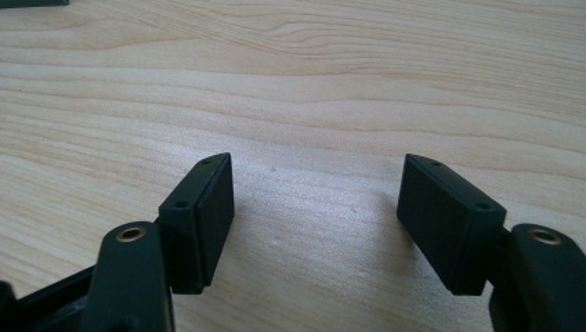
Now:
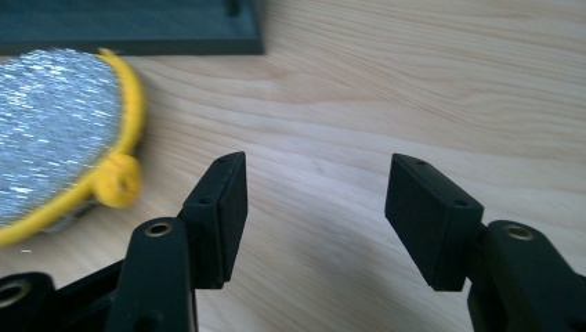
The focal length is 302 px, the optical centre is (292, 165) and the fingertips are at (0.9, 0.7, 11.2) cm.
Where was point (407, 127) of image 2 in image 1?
[215, 60]
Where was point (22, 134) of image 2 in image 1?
out of view
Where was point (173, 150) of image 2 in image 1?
out of view
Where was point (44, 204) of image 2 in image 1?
out of view
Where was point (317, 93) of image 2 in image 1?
[121, 37]
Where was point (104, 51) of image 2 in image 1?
out of view
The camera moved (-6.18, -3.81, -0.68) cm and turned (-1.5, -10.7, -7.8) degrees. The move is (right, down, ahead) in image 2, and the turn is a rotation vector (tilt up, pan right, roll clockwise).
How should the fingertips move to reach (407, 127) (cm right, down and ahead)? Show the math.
In image 1: (215, 60)
Lens distortion: small
Without the rotation = (215, 60) rotated by (1.5, 10.7, 7.8) degrees = (287, 48)
Parallax in x = 287 − 407 = -120 px
Pixels from centre = 287 − 292 = -5 px
Depth = (focal length × move right − pixels from centre × move ahead) ÷ parallax = (302 × (-6.18) − (-5) × (-0.68)) ÷ (-120) = (-1866.36 − 3.4) ÷ (-120) = -1869.76 ÷ (-120) = 15.6 cm
Right of the camera = (x − centre x) × depth ÷ focal length = (407 − 292) × 15.6 ÷ 302 = 5.9 cm
Down from the camera = (y − centre y) × depth ÷ focal length = (127 − 165) × 15.6 ÷ 302 = -2.0 cm
From the fingertips = (right, down, depth) − fingertips = (5.9, -2.0, 15.6) − (0.9, 0.7, 11.2) = (5.0, -2.7, 4.4) cm
Between the fingers? no
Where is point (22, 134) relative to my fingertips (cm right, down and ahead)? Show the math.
In image 1: out of view, so can't triangulate
Depth ≈ 14.0 cm
Right of the camera ≈ -12.7 cm
Down from the camera ≈ -1.4 cm
From the fingertips = (right, down, depth) − fingertips = (-12.7, -1.4, 14.0) − (0.9, 0.7, 11.2) = (-13.6, -2.1, 2.8) cm
Between the fingers? no
